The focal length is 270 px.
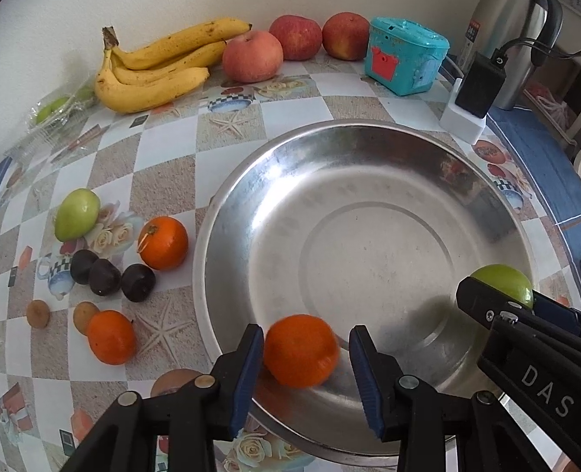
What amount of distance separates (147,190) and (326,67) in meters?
0.27

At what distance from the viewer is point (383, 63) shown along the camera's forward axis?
0.26 meters

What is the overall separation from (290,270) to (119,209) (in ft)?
0.55

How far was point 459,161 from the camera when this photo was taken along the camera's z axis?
0.593 ft

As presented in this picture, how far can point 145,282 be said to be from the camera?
0.16m

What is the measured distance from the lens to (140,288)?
0.516ft

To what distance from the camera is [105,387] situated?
13.7cm

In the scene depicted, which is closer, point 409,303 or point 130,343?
point 130,343

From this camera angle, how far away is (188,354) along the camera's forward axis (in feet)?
0.50

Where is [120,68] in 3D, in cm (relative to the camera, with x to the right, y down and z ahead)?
(-24.1, -24.3, 26.3)

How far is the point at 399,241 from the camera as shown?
18.4cm

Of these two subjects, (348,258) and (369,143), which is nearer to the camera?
(348,258)

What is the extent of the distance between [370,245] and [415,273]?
39 mm

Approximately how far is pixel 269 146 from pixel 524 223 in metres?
0.25

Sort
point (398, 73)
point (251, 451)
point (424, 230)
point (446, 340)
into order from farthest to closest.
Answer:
point (398, 73) > point (424, 230) > point (446, 340) > point (251, 451)

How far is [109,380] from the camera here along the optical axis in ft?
0.46

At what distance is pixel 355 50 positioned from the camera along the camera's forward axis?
30.0 cm

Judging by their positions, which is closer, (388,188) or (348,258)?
(348,258)

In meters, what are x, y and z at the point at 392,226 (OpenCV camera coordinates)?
(0.076, -0.008, 0.189)

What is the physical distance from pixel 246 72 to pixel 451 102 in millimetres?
233

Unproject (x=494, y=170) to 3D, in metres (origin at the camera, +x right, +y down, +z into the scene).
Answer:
(0.221, -0.078, 0.222)

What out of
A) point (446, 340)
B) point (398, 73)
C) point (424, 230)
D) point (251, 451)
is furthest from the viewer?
point (398, 73)

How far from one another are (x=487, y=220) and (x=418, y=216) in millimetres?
61
